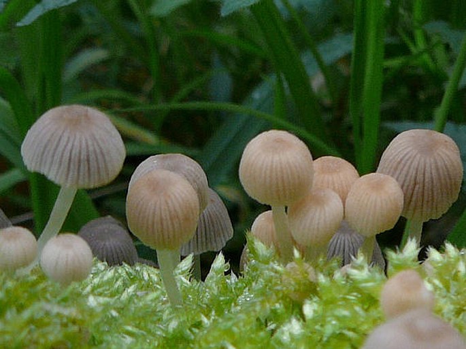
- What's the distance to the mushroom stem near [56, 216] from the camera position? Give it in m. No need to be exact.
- 0.13 meters
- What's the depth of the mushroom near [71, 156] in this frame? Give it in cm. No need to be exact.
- 12 centimeters
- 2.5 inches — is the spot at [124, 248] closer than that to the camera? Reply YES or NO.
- NO
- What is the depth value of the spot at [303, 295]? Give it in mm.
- 122 millimeters
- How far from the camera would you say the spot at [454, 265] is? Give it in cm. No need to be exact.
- 12 centimeters
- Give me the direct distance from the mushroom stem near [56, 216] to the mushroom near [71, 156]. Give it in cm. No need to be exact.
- 1 centimeter
